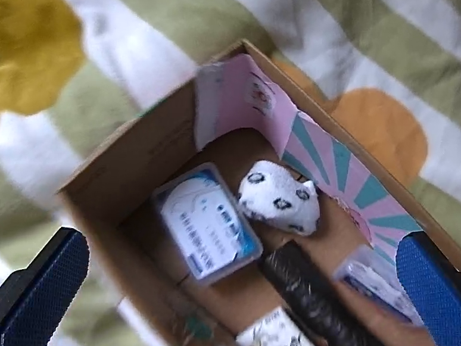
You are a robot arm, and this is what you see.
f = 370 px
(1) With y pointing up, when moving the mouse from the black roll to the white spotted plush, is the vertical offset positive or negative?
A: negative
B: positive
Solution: B
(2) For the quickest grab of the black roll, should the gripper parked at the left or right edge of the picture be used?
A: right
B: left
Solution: A
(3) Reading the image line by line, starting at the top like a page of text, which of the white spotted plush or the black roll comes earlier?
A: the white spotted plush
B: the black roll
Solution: A
